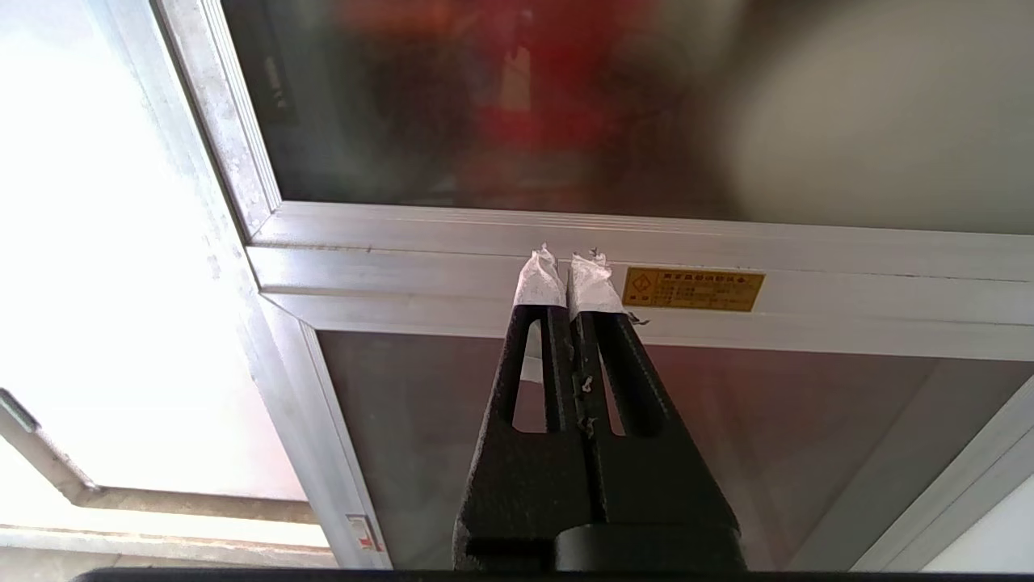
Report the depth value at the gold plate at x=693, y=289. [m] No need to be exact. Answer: Around 0.39 meters.
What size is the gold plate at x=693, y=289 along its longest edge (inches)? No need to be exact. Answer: Around 4 inches.
